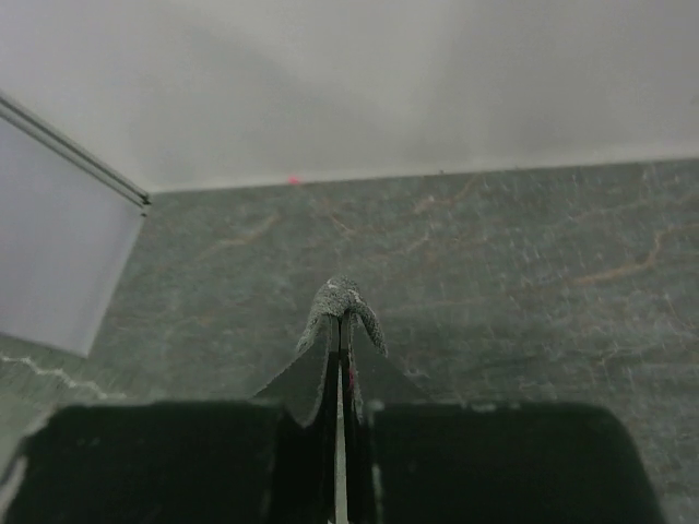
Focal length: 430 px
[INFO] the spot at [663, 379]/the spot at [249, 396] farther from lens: the spot at [249, 396]
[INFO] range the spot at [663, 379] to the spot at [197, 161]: 76.3 cm
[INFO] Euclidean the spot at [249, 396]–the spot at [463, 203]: 41.5 cm
